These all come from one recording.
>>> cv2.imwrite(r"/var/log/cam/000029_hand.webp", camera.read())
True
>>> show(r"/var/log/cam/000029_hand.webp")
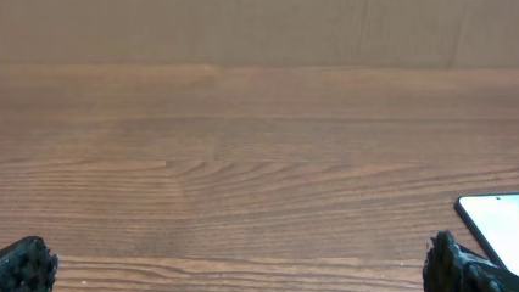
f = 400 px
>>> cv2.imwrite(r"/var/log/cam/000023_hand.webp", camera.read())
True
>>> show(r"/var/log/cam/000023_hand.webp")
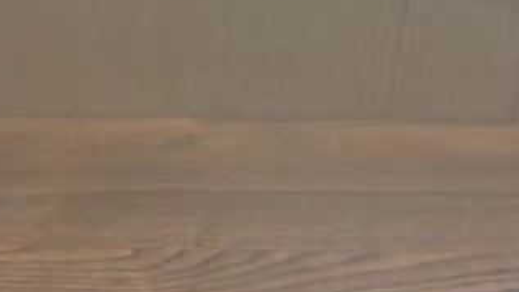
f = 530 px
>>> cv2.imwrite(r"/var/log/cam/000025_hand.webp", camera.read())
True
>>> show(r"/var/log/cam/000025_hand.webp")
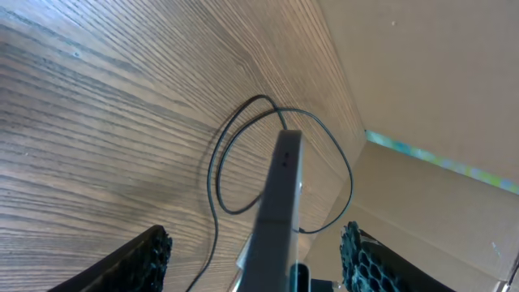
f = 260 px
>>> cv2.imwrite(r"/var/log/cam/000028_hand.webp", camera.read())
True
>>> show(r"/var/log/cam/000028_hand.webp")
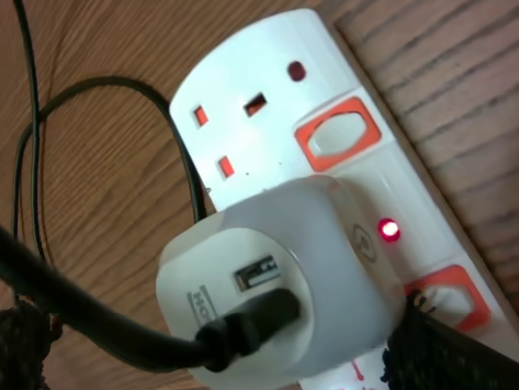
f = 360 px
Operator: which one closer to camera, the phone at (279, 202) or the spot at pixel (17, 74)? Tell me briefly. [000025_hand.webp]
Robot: The phone at (279, 202), I think.
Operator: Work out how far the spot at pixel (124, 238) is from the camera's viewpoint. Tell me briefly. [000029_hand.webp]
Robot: About 319 mm from the camera.
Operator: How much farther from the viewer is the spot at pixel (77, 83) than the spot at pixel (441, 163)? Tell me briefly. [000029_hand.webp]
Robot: That's about 141 mm.
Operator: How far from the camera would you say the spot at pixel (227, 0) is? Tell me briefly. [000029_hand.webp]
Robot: Depth: 562 mm.
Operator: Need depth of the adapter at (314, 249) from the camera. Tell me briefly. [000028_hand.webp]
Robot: Approximately 80 mm.
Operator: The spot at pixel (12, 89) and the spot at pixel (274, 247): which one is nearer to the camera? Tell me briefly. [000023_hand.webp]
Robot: That would be the spot at pixel (274, 247).
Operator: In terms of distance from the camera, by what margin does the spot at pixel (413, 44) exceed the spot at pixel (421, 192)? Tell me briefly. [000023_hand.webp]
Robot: That's about 115 mm.
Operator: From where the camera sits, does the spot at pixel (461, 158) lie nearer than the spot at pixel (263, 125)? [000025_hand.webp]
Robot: No.
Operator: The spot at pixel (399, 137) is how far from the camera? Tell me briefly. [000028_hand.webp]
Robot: Somewhere near 112 mm.
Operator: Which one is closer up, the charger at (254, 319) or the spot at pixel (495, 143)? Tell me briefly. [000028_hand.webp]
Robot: That's the charger at (254, 319).
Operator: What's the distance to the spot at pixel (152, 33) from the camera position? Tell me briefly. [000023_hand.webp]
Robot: Its depth is about 587 mm.
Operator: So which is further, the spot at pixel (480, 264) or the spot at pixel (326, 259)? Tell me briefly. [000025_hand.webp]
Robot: The farther one is the spot at pixel (326, 259).
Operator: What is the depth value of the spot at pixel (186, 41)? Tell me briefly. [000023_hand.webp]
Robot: 591 mm.
